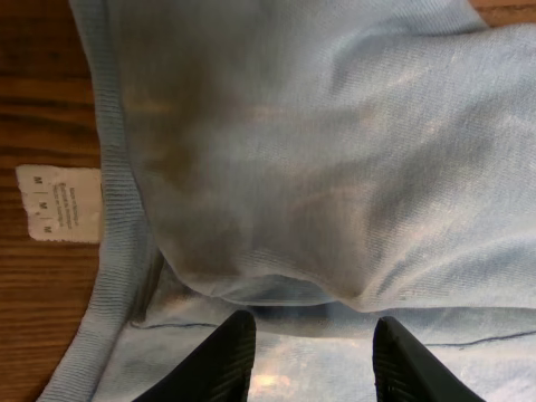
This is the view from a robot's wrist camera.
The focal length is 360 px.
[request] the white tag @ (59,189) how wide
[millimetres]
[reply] 23 mm
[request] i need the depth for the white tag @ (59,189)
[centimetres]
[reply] 11.5 cm
